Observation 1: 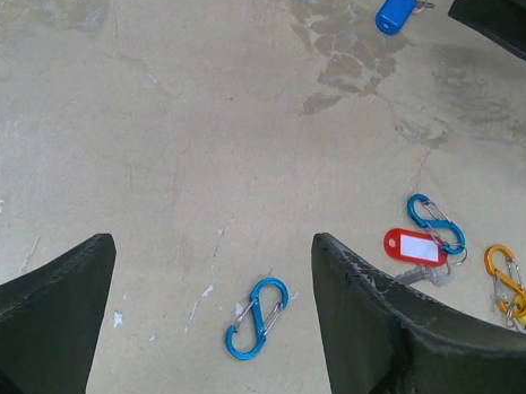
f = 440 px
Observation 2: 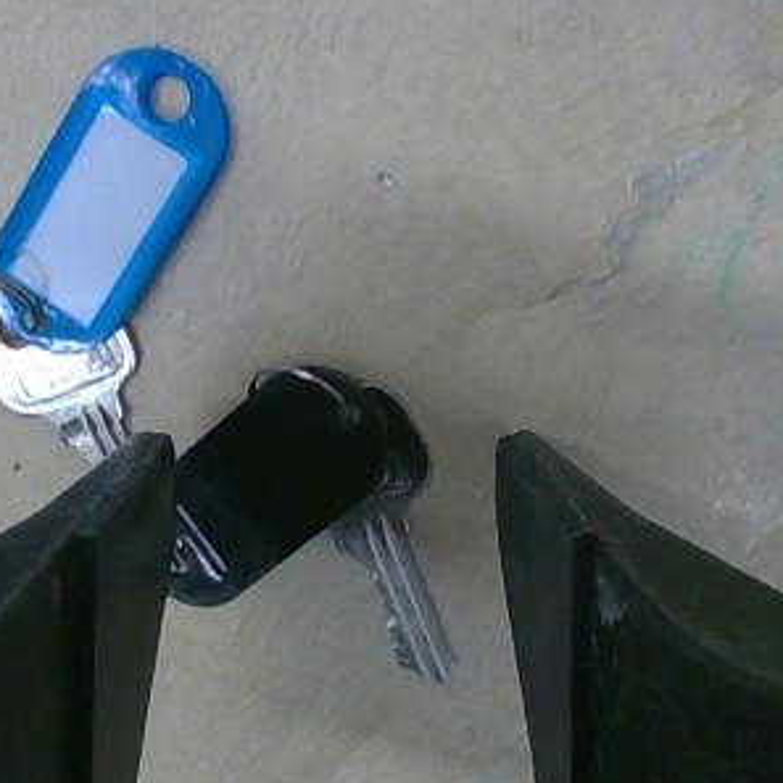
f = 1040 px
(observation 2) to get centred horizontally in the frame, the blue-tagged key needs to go right.
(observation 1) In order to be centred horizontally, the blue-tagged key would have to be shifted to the left.
